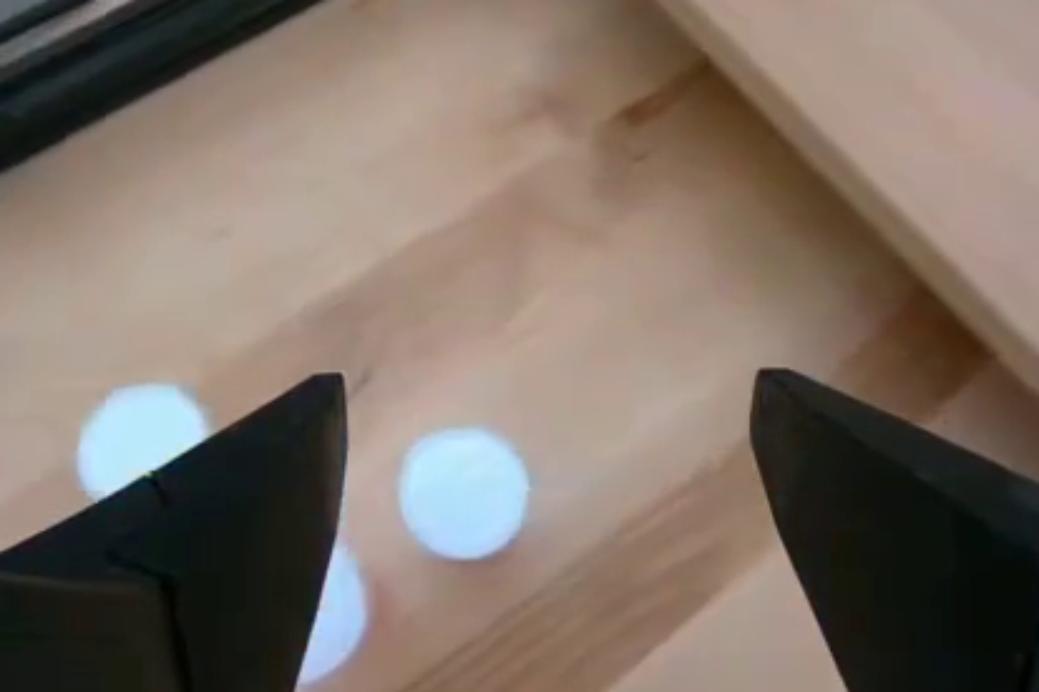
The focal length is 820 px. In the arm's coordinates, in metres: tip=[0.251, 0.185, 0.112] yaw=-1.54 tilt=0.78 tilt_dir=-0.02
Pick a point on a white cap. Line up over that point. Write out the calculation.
White cap: pixel (464, 476)
Spot straight below the gripper: (515, 485)
Offset right in the image ≈ -0.010 m
Offset up in the image ≈ 0.001 m
Image right, in the arm's axes = (cos(yaw), sin(yaw)) = (cos(-1.54), sin(-1.54)) = (0.031, -1.000)
Image up, in the arm's axes = (-sin(yaw), cos(yaw)) = (1.000, 0.031)
Move = offset right × image right + offset up × image up = -0.010 × (0.031, -1.000) + 0.001 × (1.000, 0.031) = (0.001, 0.010) m
New position = tip + move = (0.251, 0.185) + (0.001, 0.010) = (0.252, 0.195) m
Length of the move = √(0.001² + 0.010²) = 0.010 m
Lined up already (within 0.02 m)? 0.010 < 0.02, so yes
